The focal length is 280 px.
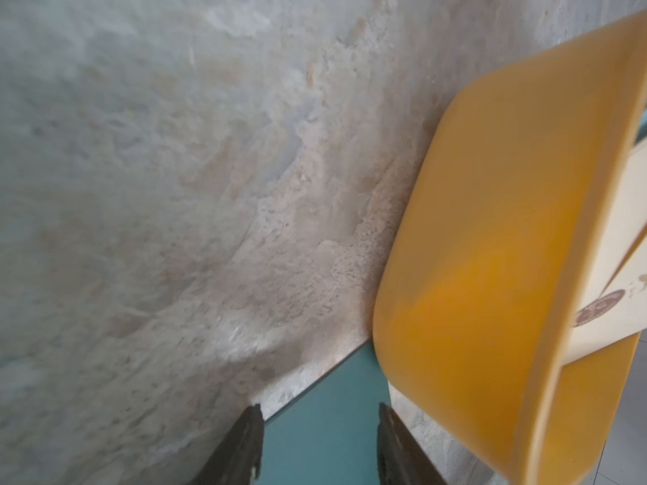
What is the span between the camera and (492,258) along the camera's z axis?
0.080 metres

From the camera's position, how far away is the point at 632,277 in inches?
5.55

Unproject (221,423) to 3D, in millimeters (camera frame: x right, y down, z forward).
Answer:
(-32, 53, 86)

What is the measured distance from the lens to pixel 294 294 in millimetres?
95

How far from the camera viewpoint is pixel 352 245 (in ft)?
0.353

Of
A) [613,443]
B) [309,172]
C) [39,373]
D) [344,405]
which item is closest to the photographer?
[39,373]

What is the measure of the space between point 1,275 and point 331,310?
0.281ft

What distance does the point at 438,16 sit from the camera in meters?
0.116

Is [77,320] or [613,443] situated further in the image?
[613,443]

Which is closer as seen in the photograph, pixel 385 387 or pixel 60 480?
pixel 60 480

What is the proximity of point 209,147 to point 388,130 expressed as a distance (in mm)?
68

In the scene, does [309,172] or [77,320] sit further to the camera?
[309,172]

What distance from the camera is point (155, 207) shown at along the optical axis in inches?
2.67

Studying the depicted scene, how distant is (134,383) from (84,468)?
21mm

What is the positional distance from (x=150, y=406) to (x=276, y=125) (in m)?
0.080

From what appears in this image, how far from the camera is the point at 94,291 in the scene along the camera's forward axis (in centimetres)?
6.3

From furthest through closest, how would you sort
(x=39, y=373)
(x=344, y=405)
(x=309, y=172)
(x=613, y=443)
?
1. (x=613, y=443)
2. (x=344, y=405)
3. (x=309, y=172)
4. (x=39, y=373)

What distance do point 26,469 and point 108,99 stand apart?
0.078 m

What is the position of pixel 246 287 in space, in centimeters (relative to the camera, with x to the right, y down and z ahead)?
(-2.3, 1.3, 8.4)

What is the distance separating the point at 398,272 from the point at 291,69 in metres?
0.073

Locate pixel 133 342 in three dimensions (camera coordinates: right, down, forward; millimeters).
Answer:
(-47, 23, 69)

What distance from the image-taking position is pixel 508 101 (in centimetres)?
9.5

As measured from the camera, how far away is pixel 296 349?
99 mm
